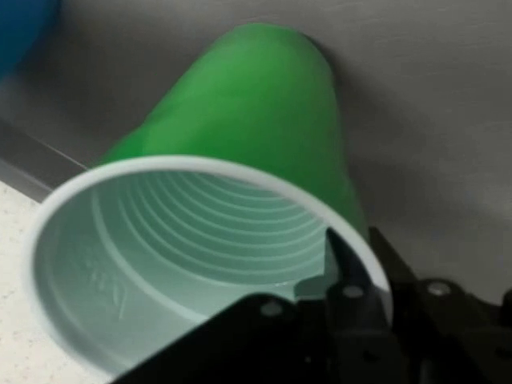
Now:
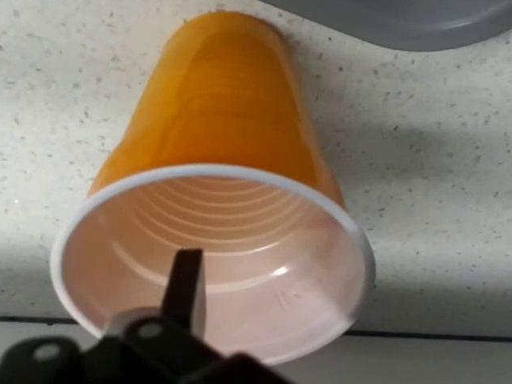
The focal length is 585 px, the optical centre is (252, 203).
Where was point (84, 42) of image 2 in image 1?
hidden
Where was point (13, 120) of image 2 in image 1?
hidden
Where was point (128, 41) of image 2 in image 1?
hidden
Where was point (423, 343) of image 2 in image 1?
out of view
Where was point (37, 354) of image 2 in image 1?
on the gripper
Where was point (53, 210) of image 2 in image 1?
out of view
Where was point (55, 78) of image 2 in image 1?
hidden
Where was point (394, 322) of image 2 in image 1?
out of view
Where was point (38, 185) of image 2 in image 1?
out of view
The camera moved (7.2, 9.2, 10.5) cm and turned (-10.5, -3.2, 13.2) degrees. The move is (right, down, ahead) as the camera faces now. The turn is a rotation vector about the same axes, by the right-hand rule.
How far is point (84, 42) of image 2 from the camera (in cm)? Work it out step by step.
Same point in image 1: hidden, so can't triangulate
Depth by eye ≈ 24.6 cm
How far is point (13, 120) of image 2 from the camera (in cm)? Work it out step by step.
Same point in image 1: hidden, so can't triangulate
Depth by eye ≈ 27.5 cm
